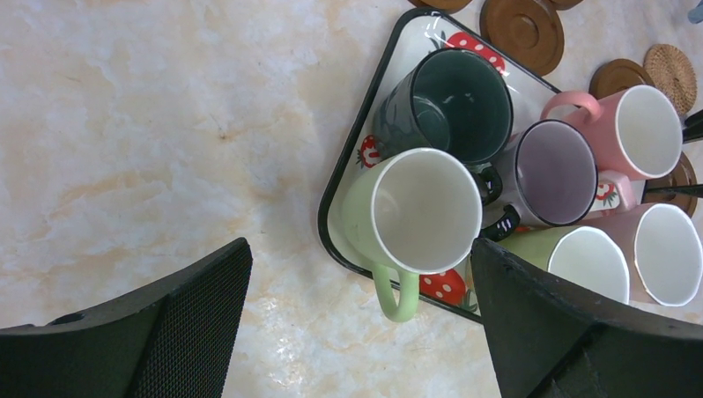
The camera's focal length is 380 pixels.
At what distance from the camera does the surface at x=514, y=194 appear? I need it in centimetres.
Roughly 29 cm from the viewpoint.
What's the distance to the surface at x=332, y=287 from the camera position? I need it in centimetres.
Close to 33 cm.
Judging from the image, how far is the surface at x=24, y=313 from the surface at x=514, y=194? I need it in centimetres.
36 cm
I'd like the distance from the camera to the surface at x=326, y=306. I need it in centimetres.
It's roughly 32 cm from the lens.
